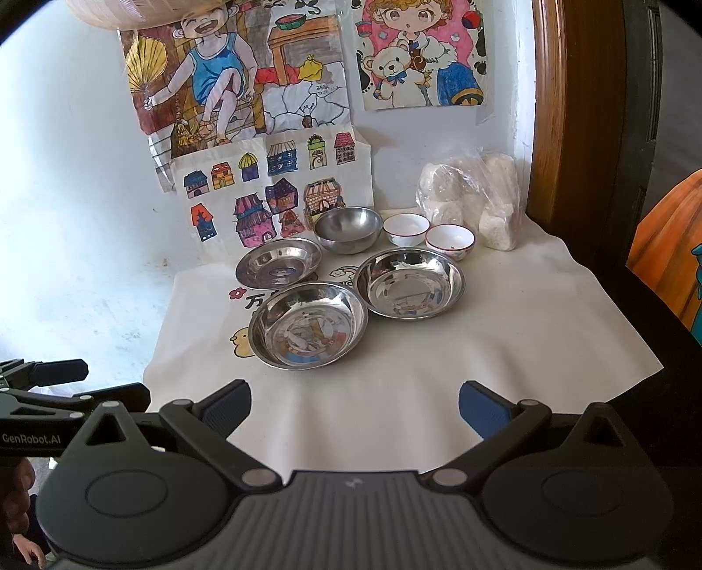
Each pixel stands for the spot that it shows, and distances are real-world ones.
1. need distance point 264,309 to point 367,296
15.3 centimeters
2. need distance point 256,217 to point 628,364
68.2 centimeters
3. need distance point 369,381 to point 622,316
41.4 centimeters
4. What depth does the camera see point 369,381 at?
38.7 centimeters
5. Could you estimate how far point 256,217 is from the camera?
60.1 centimeters
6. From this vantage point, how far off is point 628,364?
33.1 centimeters
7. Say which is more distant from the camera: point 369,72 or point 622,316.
Point 369,72
